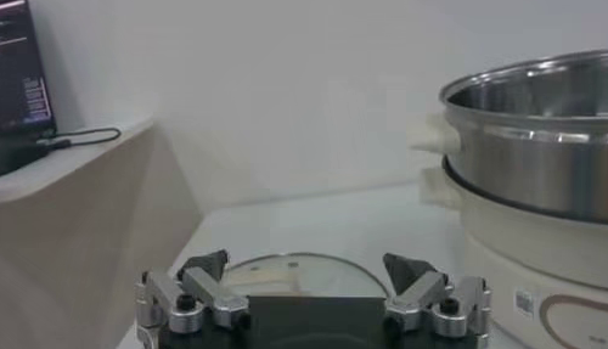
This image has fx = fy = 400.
[request] How do the cover and point x=330, y=63 compare, which is closer to the camera? Format: JSON
[reply] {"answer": "cover"}
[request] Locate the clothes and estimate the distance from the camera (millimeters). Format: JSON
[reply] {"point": null, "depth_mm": null}
[request] Work out how much farther point x=134, y=110 lies from the camera than the steamer at x=569, y=142 does. (Unit: millimeters) Format: JSON
[reply] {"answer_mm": 478}
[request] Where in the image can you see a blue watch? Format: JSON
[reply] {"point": null}
